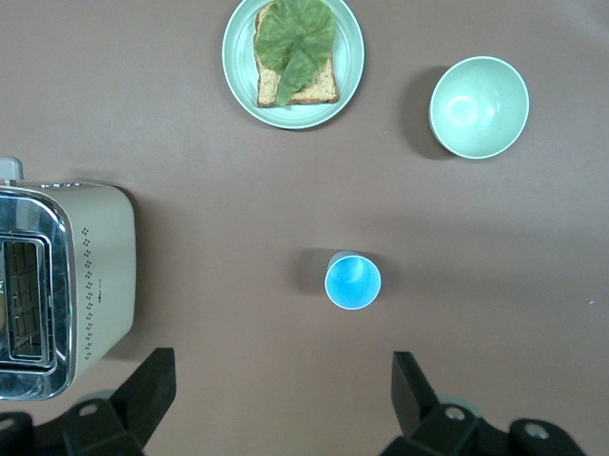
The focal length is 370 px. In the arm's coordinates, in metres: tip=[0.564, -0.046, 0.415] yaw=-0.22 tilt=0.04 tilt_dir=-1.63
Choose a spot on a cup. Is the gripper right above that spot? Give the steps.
Cup: pixel (352, 275)
Where the gripper would land: (299, 237)
Error right in the image ~ 0.083 m
Error up in the image ~ -0.062 m
Image right, in the arm's axes = (cos(yaw), sin(yaw)) = (cos(-0.22), sin(-0.22)) = (0.976, -0.218)
Image up, in the arm's axes = (-sin(yaw), cos(yaw)) = (0.218, 0.976)
Move = error right * image right + error up * image up = 0.083 * (0.976, -0.218) + (-0.062) * (0.218, 0.976) = (0.067, -0.079) m
Target = tip + move = (0.564, -0.046) + (0.067, -0.079) = (0.631, -0.125) m
Length of the move = sqrt(0.067**2 + (-0.079)**2) = 0.104 m
Lined up (within 0.02 m)? 0.104 >= 0.02, so no
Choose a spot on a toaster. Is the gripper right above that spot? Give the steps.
Toaster: pixel (67, 232)
Where the gripper would land: (299, 237)
Error right in the image ~ -0.251 m
Error up in the image ~ 0.036 m
Image right, in the arm's axes = (cos(yaw), sin(yaw)) = (cos(-0.22), sin(-0.22)) = (0.976, -0.218)
Image up, in the arm's axes = (-sin(yaw), cos(yaw)) = (0.218, 0.976)
Move = error right * image right + error up * image up = -0.251 * (0.976, -0.218) + 0.036 * (0.218, 0.976) = (-0.237, 0.090) m
Target = tip + move = (0.564, -0.046) + (-0.237, 0.090) = (0.327, 0.044) m
Length of the move = sqrt((-0.237)**2 + 0.090**2) = 0.254 m
Lined up (within 0.02 m)? 0.254 >= 0.02, so no
